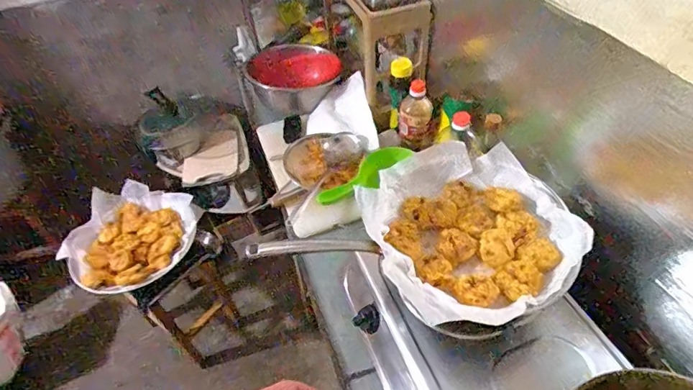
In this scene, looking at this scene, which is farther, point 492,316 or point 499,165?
point 499,165

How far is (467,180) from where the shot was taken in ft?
2.71

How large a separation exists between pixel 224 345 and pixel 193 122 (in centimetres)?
86.4

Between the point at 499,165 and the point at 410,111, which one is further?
the point at 410,111

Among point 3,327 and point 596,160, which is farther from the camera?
point 3,327

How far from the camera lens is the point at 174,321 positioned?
166.7cm

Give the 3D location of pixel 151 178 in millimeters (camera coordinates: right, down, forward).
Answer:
(-799, -69, 1709)

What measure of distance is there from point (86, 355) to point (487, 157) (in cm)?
166.6

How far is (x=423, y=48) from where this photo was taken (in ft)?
3.77

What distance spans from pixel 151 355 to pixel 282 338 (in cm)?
53.3

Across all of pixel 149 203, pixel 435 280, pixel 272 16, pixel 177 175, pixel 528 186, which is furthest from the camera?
pixel 177 175

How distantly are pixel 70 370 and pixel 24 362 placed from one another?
150 mm

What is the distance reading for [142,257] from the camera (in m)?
1.19

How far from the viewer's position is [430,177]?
2.691 ft

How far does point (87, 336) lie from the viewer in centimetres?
167.9

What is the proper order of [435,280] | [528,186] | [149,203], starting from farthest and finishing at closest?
1. [149,203]
2. [528,186]
3. [435,280]

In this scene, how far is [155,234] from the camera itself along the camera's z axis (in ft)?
4.19

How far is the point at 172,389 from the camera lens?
155.8cm

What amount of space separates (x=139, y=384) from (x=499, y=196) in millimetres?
1508

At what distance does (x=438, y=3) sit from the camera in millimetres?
1101

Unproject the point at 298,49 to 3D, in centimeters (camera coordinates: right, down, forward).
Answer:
(-17.2, -52.3, 150.0)

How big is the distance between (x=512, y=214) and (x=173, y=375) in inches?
55.92

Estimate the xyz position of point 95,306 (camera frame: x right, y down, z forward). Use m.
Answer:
(-1.076, 0.476, 1.788)
